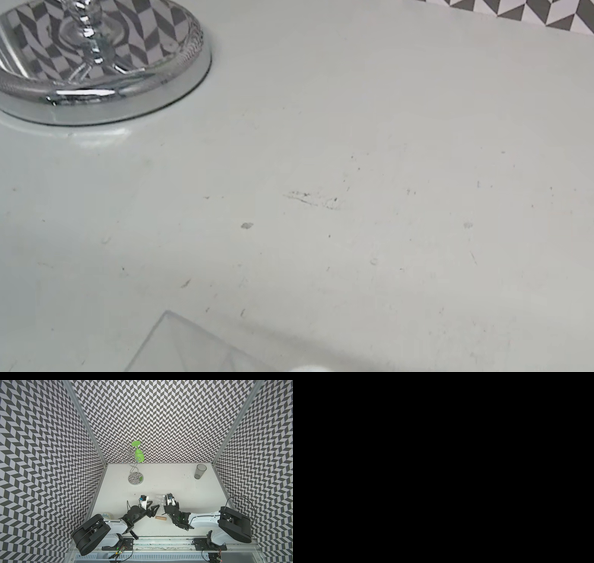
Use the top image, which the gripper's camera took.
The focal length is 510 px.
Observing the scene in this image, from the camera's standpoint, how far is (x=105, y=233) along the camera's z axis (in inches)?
11.77

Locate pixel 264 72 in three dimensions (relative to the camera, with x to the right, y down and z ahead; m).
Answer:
(-0.020, -0.082, 0.422)

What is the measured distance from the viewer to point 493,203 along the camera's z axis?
30.4 cm

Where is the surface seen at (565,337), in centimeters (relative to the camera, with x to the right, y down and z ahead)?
(13.6, 7.1, 23.2)

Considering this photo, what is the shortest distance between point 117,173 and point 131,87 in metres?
0.067

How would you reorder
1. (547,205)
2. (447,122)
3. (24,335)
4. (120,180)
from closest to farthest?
(24,335) → (547,205) → (120,180) → (447,122)

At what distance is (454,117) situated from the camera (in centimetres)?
37.3

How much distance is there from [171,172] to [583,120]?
0.988ft

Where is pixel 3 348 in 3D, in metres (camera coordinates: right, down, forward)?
(-0.127, 0.069, 0.249)

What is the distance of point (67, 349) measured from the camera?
0.247 m

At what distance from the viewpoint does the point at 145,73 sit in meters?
0.384

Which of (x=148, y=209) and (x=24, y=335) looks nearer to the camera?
(x=24, y=335)

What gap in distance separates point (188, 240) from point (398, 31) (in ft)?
0.937

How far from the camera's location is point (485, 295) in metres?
0.253

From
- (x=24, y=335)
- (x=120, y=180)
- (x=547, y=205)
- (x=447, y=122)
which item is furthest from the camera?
(x=447, y=122)

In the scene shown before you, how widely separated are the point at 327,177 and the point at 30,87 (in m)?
0.202

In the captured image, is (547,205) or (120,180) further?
(120,180)

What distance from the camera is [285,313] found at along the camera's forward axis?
0.253 m

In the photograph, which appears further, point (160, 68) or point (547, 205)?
point (160, 68)

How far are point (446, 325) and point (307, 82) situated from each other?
0.742 ft

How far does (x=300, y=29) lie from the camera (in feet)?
1.554

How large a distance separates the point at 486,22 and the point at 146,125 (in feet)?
1.072

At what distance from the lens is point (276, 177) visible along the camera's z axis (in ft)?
1.077
